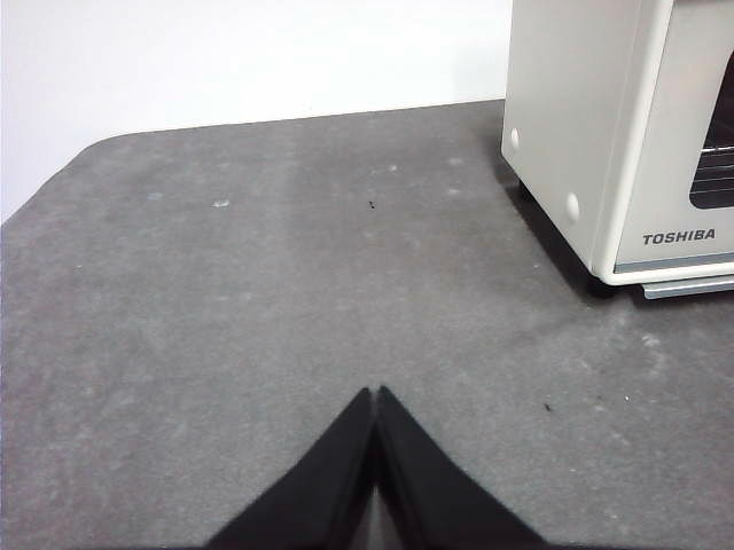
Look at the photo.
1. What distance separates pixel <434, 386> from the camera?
approx. 285 mm
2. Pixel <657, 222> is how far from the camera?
approx. 288 mm
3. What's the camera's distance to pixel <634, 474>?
approx. 233 mm
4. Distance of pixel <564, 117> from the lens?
approx. 330 mm
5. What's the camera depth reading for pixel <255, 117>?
approx. 714 mm
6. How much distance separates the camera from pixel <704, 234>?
approx. 296 mm
